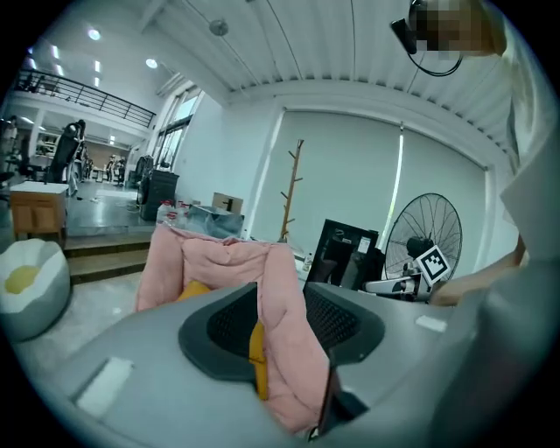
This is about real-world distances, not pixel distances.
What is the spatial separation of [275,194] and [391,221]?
1510 mm

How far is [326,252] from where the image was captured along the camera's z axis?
34.49 inches

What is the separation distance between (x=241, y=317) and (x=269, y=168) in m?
1.90

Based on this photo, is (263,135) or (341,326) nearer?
(341,326)

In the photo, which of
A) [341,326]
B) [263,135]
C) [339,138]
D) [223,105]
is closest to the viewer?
[341,326]

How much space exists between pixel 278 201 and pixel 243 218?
1.693 ft

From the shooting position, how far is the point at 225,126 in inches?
72.62

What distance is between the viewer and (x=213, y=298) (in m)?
0.07

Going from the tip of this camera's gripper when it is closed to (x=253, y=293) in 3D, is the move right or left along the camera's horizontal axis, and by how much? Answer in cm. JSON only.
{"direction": "left", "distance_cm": 3.2}

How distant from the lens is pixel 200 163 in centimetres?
203.9

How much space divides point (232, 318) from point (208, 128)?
9.706 ft

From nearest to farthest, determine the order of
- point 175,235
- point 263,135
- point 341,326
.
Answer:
point 341,326 → point 175,235 → point 263,135

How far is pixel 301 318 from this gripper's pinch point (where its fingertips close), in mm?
499

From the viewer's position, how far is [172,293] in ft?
1.13

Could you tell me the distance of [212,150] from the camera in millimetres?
1940

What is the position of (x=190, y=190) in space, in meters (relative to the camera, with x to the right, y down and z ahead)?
(-1.701, -0.561, 2.139)

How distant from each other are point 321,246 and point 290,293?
0.45 metres

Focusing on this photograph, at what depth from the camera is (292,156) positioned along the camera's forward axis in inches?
44.71

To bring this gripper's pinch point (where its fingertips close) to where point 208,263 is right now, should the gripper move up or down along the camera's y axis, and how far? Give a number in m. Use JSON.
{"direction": "down", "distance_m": 0.121}

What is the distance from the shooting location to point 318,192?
156.3 cm

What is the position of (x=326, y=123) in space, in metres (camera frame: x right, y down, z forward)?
(0.610, -1.305, 1.491)

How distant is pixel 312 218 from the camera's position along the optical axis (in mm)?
1599

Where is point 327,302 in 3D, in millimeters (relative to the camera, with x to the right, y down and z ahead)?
(34, 60, 84)

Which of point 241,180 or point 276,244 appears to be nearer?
point 276,244

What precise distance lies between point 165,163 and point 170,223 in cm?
198.4

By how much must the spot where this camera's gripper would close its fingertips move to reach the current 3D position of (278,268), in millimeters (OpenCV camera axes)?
(-22, 174, 491)

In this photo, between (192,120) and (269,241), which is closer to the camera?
(269,241)
